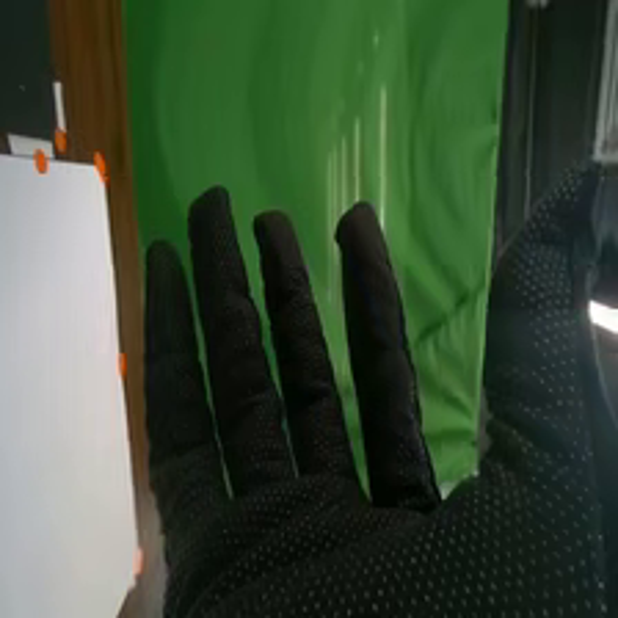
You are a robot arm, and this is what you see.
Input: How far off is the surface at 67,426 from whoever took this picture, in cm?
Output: ~30.3 centimetres
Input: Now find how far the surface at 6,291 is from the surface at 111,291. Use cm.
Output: ~13.6 centimetres
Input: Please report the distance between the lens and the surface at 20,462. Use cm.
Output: ~25.3 centimetres
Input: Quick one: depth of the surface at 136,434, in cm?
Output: ~42.8 centimetres
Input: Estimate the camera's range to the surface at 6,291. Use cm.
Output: ~24.4 centimetres
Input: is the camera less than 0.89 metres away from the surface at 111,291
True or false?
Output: True
